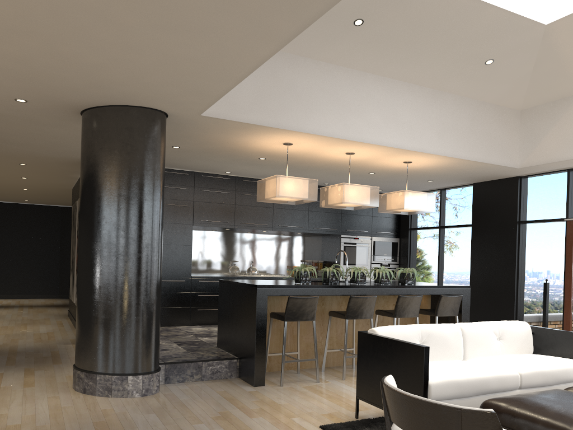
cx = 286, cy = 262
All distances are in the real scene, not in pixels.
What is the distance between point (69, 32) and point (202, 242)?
577cm

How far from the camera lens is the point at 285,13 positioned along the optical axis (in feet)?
9.22

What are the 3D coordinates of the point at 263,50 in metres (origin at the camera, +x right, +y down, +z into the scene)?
(-0.15, -1.42, 3.32)

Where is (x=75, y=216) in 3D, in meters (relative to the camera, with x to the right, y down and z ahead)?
(-3.90, -0.84, 9.14)

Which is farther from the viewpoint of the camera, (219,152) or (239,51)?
(219,152)

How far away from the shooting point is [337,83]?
559 cm

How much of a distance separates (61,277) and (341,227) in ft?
30.8

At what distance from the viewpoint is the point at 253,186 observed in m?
8.49

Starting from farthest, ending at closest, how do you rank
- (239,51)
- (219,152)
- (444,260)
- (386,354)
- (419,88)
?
1. (444,260)
2. (219,152)
3. (419,88)
4. (386,354)
5. (239,51)

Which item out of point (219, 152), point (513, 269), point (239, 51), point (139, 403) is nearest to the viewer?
point (239, 51)

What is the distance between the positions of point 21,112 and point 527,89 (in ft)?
19.9

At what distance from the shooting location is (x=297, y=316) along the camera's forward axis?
5.32 m

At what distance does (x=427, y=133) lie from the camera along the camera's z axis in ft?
20.4

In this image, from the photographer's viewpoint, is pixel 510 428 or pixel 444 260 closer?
pixel 510 428

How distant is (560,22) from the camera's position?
5.18 meters

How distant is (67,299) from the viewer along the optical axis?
14.5 metres

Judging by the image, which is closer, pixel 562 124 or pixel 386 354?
pixel 386 354

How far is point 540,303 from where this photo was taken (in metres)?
7.32

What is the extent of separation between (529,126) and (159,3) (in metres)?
5.82

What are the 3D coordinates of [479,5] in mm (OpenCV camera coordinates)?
(1913, -2542, 4888)

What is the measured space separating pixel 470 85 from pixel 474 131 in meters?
0.63

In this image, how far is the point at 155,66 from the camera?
3646 millimetres

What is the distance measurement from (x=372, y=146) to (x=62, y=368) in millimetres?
4497
